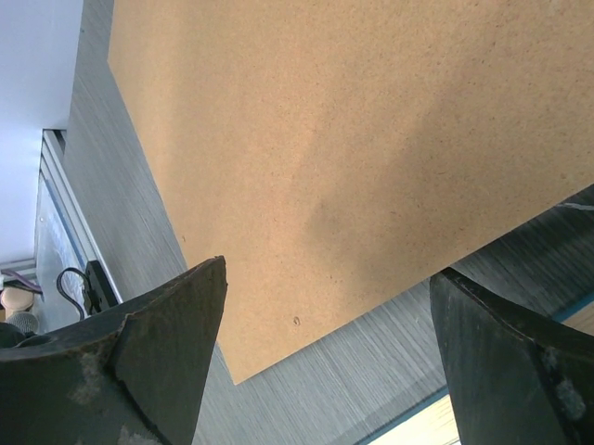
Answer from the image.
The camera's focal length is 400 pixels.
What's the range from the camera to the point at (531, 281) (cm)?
13.4
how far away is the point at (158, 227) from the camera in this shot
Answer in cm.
35.0
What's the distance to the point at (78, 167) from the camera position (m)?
0.486
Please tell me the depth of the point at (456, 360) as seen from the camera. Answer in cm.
11.3
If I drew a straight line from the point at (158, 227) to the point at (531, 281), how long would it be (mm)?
294
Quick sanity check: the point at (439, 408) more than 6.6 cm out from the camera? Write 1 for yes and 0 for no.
1
